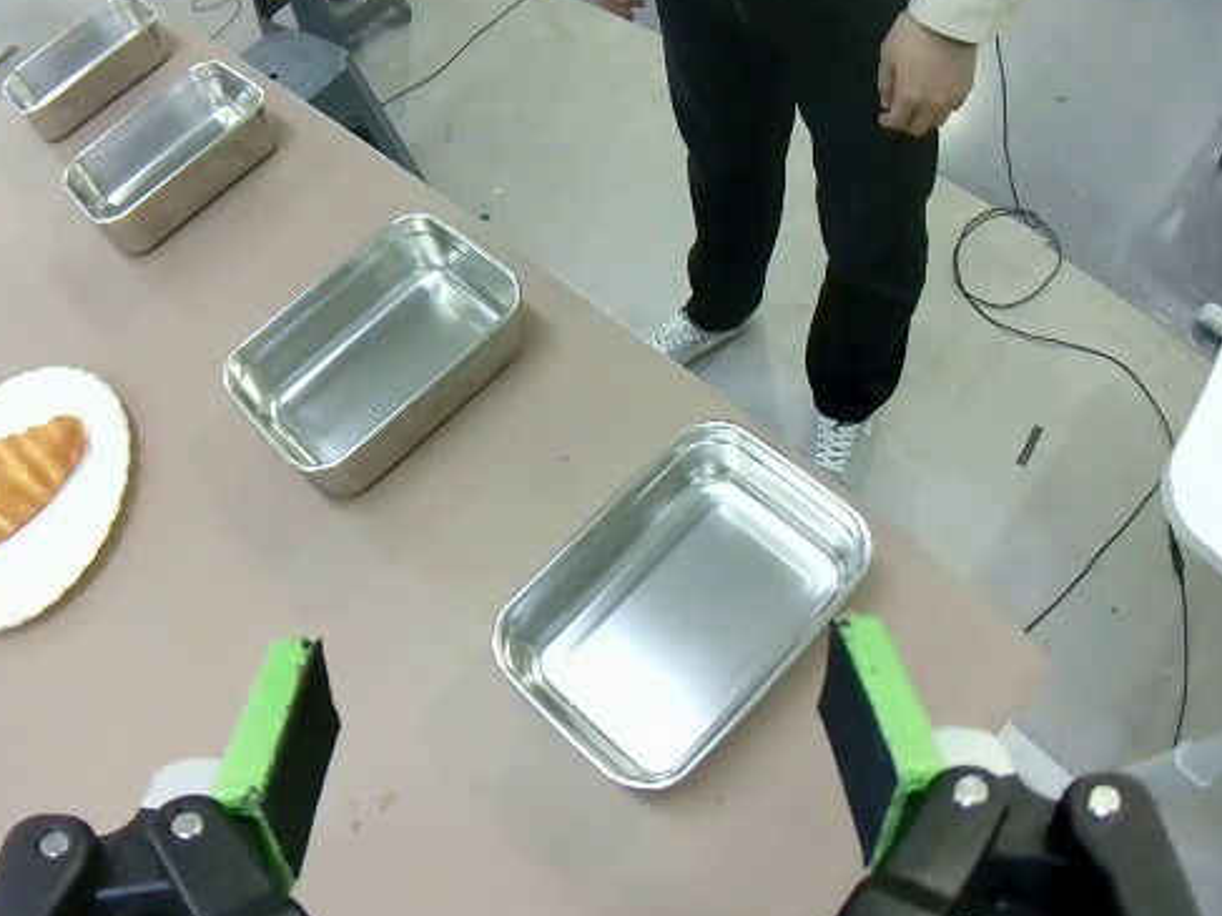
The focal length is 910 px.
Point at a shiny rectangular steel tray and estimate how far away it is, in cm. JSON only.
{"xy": [693, 591], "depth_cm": 50.2}
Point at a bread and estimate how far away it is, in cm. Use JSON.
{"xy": [18, 473], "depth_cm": 59.6}
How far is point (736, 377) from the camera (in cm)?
158.0
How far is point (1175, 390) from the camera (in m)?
1.388
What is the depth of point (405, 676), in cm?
50.5
